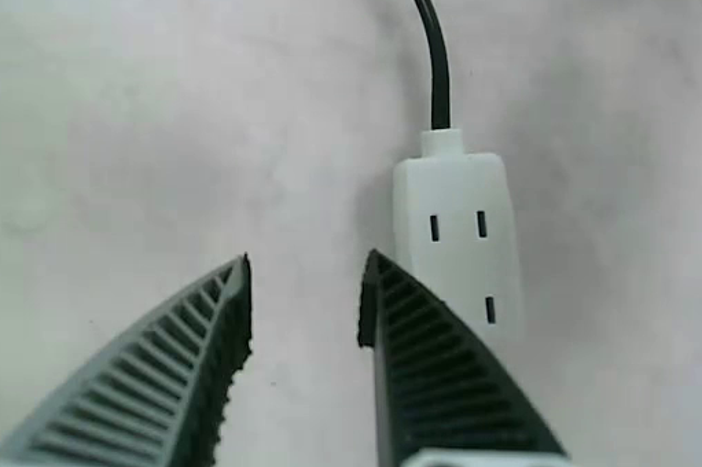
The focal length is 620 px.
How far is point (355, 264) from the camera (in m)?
0.178
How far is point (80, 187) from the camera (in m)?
0.185
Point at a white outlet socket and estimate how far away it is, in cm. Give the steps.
Position in the image: (458, 250)
Opposite edges: (396, 246), (516, 232)
Size in the image = √((516 − 396)² + (246 − 232)²) = 121 px
Physical size ≈ 3.0 cm
Distance = focal length × physical size ÷ size in the image = 620 × 3.0 ÷ 121 = 15.4 cm
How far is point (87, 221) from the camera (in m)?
0.185
